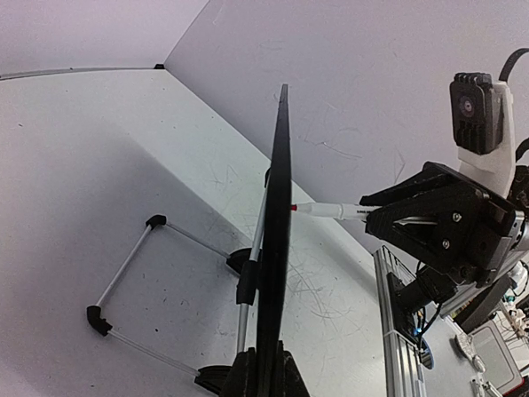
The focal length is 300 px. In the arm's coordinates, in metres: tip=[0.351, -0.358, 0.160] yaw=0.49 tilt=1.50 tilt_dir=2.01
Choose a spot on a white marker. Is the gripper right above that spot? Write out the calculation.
White marker: at (342, 212)
Spot straight below the gripper: below the picture
Error right in the picture: about 0.039 m
Error up in the picture: about 0.104 m
Picture right, in the arm's axes = (cos(yaw), sin(yaw)) = (cos(0.49), sin(0.49)) = (0.882, 0.471)
Picture up, in the arm's axes = (-sin(yaw), cos(yaw)) = (-0.471, 0.882)
Move = error right * picture right + error up * picture up = 0.039 * (0.882, 0.471) + 0.104 * (-0.471, 0.882) = (-0.015, 0.110) m
New position = tip + move = (0.351, -0.358) + (-0.015, 0.110) = (0.336, -0.248) m
Length of the move = sqrt((-0.015)^2 + 0.110^2) = 0.111 m
Lined up (within 0.02 m)? 0.111 >= 0.02, so no
